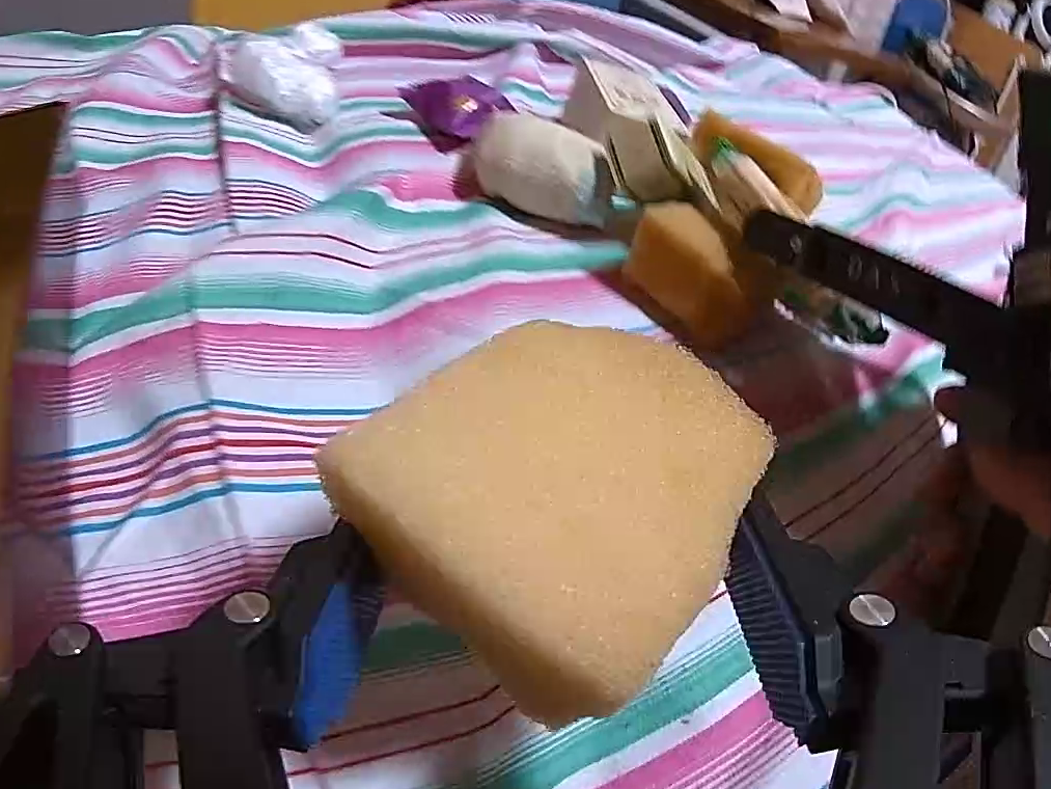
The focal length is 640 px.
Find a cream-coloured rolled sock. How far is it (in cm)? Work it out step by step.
Location: (546, 169)
Edges: (470, 146), (610, 188)
Apparent size = sqrt((610 - 470)^2 + (188 - 146)^2) = 146 px
True size ≈ 7.3 cm
Distance = focal length * true size / apparent size = 640 * 7.3 / 146 = 32.0 cm
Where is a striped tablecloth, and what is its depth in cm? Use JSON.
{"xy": [167, 304], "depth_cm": 20.1}
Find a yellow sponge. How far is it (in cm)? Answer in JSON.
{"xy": [551, 512], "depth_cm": 9.5}
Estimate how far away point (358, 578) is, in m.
0.090
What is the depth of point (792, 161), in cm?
33.1
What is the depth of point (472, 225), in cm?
29.8
